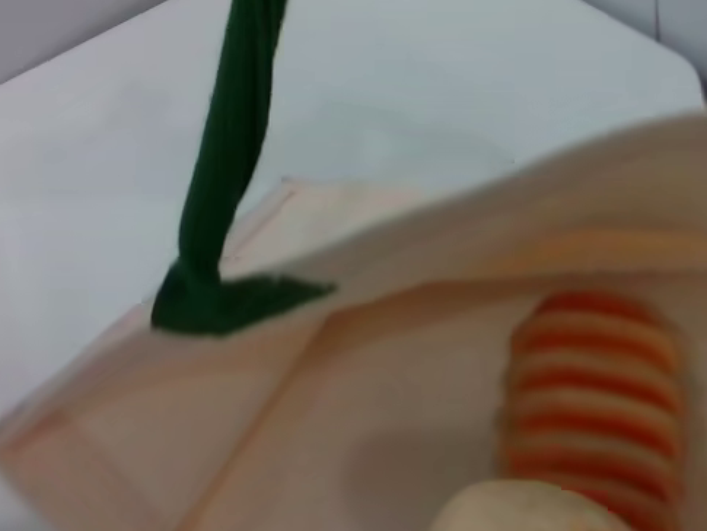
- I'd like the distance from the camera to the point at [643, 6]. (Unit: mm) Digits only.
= 521
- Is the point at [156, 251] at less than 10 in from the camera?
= No.
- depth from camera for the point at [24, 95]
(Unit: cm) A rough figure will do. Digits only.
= 72
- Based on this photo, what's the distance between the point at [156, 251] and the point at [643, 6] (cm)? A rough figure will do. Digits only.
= 32
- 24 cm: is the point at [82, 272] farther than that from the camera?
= Yes.
